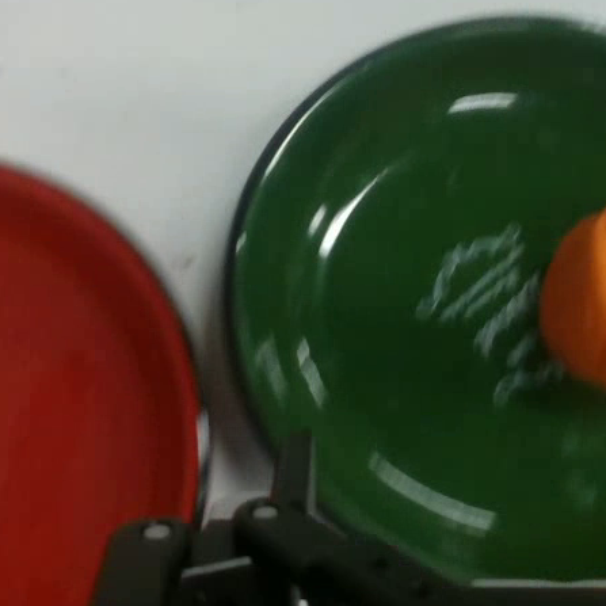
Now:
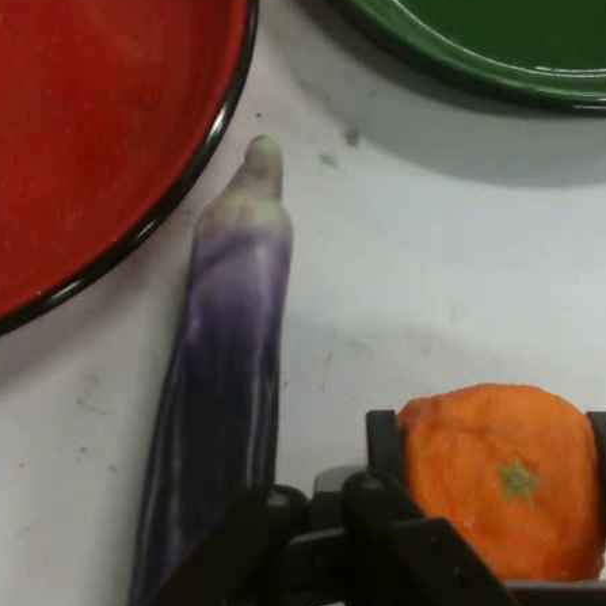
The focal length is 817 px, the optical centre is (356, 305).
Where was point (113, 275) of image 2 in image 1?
out of view
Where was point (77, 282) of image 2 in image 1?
out of view
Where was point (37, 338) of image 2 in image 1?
out of view
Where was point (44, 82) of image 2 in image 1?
[24, 524]
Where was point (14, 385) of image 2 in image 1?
out of view
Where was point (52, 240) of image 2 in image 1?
out of view
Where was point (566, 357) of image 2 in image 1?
out of view
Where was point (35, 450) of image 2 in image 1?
out of view
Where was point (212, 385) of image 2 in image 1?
out of view
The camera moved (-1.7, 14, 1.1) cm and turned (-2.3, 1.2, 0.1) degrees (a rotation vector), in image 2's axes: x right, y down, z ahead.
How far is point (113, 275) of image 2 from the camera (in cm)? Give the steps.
Match in image 1: out of view, so can't triangulate
Estimated depth ≈ 26.2 cm
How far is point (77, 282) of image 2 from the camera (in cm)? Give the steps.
Match in image 1: out of view, so can't triangulate
Estimated depth ≈ 23.4 cm
